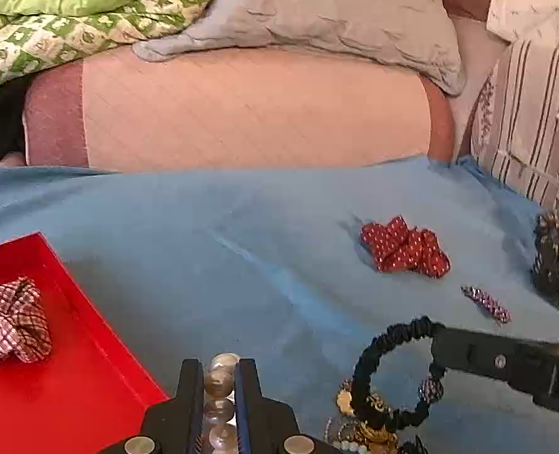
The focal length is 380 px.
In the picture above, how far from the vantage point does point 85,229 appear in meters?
0.36

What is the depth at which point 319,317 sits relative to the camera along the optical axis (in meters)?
0.31

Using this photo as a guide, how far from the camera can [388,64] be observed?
69.1cm

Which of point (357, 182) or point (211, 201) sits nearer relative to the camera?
point (211, 201)

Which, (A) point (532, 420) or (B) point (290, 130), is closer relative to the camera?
(A) point (532, 420)

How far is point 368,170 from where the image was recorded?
65.1 centimetres

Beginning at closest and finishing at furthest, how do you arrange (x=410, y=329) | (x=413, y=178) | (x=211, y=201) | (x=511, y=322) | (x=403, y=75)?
1. (x=410, y=329)
2. (x=511, y=322)
3. (x=211, y=201)
4. (x=413, y=178)
5. (x=403, y=75)

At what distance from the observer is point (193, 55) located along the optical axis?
1.766ft

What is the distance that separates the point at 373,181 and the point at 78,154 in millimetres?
451

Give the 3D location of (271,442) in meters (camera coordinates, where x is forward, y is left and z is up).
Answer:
(0.079, 0.001, -0.049)

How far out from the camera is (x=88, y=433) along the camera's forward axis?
17.7 cm

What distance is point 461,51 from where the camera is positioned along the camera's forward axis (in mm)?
760

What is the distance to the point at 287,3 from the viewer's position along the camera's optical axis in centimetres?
55.5

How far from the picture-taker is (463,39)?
2.476ft

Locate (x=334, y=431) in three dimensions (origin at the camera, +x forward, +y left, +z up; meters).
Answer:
(0.215, -0.039, -0.126)

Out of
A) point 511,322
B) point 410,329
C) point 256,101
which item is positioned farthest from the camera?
point 256,101

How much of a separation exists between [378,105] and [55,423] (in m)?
0.68

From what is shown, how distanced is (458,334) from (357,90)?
1.881 ft

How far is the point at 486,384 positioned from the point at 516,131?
0.58 meters

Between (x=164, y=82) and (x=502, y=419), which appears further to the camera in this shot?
(x=164, y=82)

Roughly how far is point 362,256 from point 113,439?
29.8 centimetres

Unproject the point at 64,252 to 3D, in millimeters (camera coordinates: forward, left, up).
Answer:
(324, 203, -21)

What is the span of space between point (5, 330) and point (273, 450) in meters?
0.20
